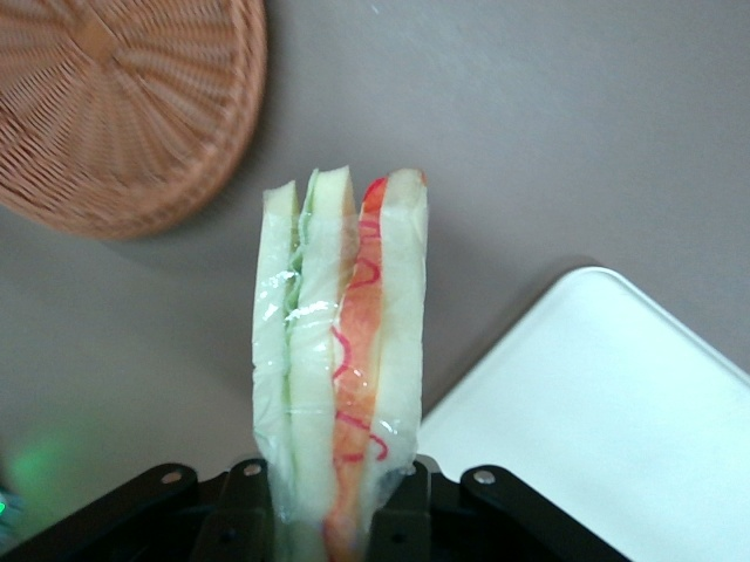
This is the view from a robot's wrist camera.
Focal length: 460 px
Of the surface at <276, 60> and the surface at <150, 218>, the surface at <276, 60> is lower.
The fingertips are 24.3 cm off the table.
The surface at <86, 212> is 4.3 cm above the table.
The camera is 37.8 cm above the table.
